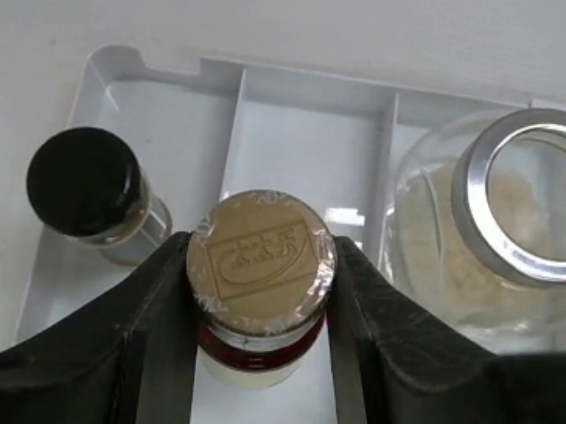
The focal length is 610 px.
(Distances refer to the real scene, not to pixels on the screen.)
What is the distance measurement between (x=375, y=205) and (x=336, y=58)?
91mm

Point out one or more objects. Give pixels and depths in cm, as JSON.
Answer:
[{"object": "white tray", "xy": [310, 111], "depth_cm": 34.0}, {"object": "slim yellow bottle", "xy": [260, 250], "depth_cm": 11.4}]

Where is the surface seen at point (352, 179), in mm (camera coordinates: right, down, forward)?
(38, -18, 333)

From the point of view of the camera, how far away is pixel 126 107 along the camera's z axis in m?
0.337

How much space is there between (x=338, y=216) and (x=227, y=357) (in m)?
0.205

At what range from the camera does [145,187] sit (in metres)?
0.236

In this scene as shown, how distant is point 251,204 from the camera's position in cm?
11.9

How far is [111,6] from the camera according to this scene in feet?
1.158

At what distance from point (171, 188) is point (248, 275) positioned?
0.223m

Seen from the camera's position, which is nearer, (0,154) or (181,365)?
(181,365)

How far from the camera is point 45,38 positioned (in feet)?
1.138

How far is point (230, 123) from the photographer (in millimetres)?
337

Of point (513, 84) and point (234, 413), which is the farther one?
point (513, 84)

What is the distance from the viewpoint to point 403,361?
0.240 feet

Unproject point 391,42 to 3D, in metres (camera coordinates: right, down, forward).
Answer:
(0.064, -0.101, 0.356)

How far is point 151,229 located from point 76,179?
0.205ft

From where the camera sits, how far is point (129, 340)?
3.38 inches

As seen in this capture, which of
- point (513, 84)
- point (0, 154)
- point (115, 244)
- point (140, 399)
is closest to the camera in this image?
point (140, 399)
